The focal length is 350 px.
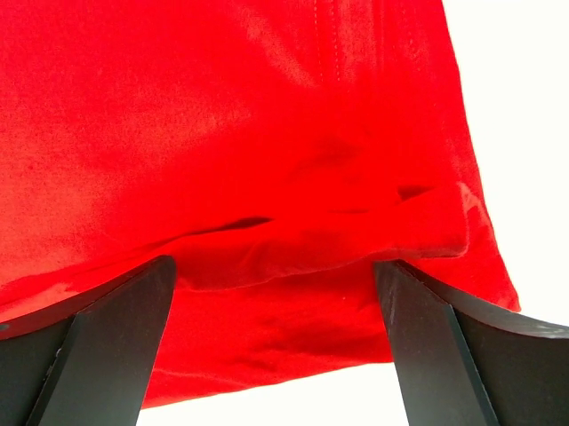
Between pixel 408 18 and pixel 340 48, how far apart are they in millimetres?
24

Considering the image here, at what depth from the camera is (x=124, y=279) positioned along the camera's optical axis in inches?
4.44

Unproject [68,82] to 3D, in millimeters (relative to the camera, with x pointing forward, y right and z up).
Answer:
(138, -87, 53)

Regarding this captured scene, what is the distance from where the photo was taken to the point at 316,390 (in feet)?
0.624

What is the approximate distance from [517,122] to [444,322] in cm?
8.9

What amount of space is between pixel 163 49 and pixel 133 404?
0.123m

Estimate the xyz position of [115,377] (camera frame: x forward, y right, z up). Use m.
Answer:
(0.097, -0.048, -0.045)

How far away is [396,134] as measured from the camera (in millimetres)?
130

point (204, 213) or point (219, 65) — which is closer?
point (219, 65)

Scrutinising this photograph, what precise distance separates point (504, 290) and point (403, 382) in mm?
65

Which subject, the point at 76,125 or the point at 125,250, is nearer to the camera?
the point at 76,125

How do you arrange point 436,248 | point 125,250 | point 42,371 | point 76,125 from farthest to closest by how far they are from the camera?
point 125,250 → point 76,125 → point 436,248 → point 42,371

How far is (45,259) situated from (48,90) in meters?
0.082

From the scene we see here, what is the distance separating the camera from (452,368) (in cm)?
8.0

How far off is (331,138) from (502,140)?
6.5 cm

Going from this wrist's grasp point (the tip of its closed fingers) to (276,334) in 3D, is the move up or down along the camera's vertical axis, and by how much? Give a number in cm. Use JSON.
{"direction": "down", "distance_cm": 4.0}

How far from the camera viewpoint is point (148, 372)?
120 millimetres

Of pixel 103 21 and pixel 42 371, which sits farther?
pixel 103 21

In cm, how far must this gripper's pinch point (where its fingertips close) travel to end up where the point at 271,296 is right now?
2.5

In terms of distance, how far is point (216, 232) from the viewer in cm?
15.4

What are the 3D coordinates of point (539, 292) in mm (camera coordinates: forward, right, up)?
(152, 111, -34)

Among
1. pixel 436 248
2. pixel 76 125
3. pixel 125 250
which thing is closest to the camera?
pixel 436 248

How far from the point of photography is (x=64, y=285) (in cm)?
17.6

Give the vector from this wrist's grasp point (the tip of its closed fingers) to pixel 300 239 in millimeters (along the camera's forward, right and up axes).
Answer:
(-11, 11, 10)

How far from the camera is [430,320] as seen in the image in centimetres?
9.2

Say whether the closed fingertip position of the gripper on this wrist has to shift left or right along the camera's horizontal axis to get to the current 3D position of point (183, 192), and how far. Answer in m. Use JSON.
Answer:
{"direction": "left", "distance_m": 0.039}

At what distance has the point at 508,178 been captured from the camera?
136 mm
